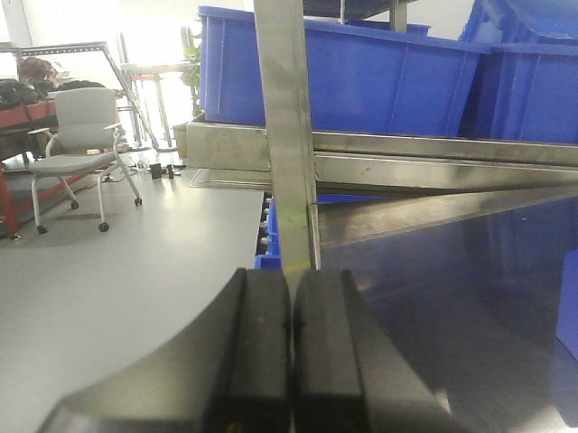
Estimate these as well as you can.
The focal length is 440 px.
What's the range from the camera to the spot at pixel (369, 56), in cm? It's 71.1 centimetres away.
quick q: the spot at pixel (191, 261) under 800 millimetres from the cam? No.
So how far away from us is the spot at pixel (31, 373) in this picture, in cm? 140.5 centimetres or so.
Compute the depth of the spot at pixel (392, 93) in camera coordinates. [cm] Somewhere near 73.2 centimetres.
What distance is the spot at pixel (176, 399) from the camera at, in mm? Looks like 62 millimetres.
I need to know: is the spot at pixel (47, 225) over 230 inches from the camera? No.
